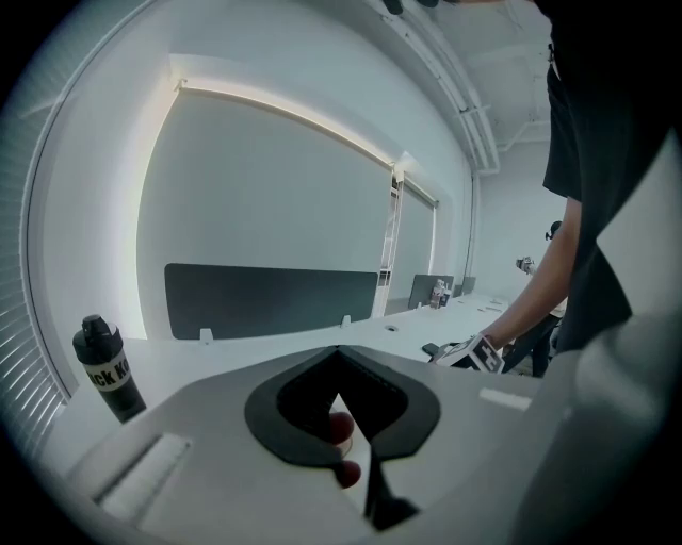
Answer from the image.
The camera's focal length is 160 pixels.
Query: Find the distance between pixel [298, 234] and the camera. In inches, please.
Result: 28.2
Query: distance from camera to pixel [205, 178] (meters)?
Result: 0.454
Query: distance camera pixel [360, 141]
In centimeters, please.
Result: 81.5
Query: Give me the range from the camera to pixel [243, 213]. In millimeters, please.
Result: 566
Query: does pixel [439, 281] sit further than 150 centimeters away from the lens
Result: nope
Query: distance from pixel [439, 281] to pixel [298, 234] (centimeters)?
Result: 107.0
